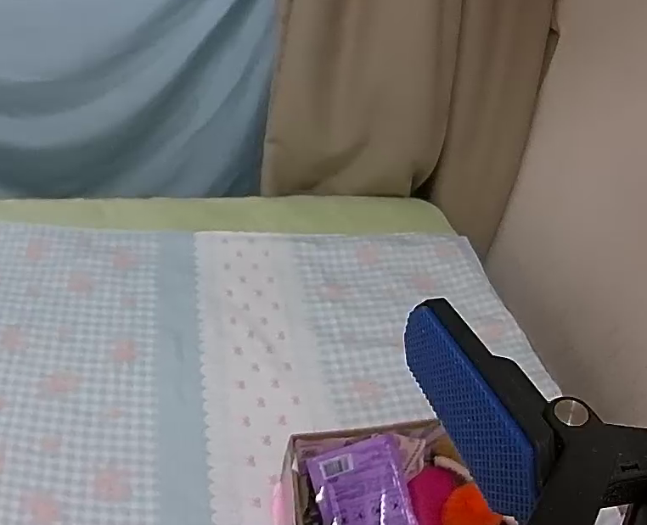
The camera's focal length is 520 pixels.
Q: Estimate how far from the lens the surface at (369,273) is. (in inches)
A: 38.7 inches.
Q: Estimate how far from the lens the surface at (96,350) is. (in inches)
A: 28.7 inches.
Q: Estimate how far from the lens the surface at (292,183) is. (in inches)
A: 43.7 inches.
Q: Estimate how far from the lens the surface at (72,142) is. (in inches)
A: 41.9 inches.
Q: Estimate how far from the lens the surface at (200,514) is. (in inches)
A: 22.6 inches.
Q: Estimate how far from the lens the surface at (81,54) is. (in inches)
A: 37.3 inches.
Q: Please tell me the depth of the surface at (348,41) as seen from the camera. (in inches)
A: 35.9 inches.
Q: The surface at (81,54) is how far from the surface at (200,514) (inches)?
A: 36.0 inches.
